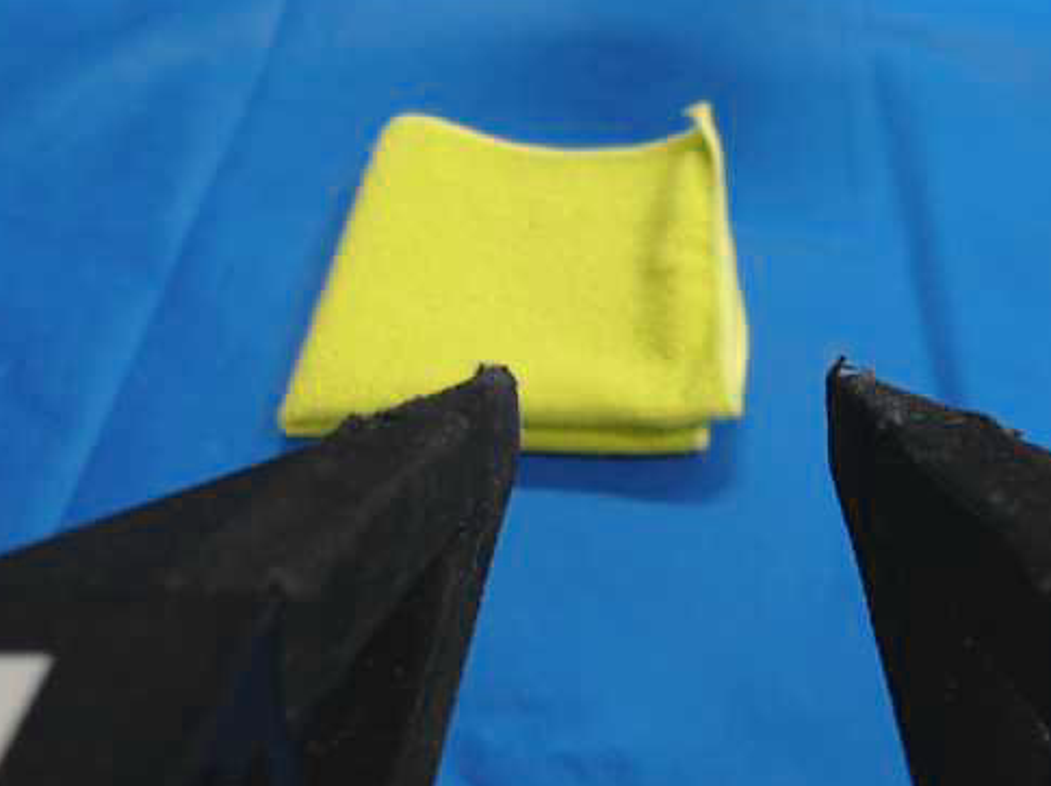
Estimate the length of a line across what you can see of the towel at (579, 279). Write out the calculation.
Real span: about 14.6 cm
Opposite edges: (328, 279), (737, 279)
Span in the image = 737 - 328 = 409 px
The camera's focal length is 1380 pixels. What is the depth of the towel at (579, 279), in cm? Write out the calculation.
Distance from the camera = focal length * real span / span in the image = 1380 * 14.6 / 409 = 49.3 cm
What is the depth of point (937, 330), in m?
0.503
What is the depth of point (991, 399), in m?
0.480
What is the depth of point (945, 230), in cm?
54.3
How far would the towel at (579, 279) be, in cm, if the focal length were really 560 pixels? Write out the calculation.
Distance from the camera = focal length * real span / span in the image = 560 * 14.6 / 409 = 20.0 cm
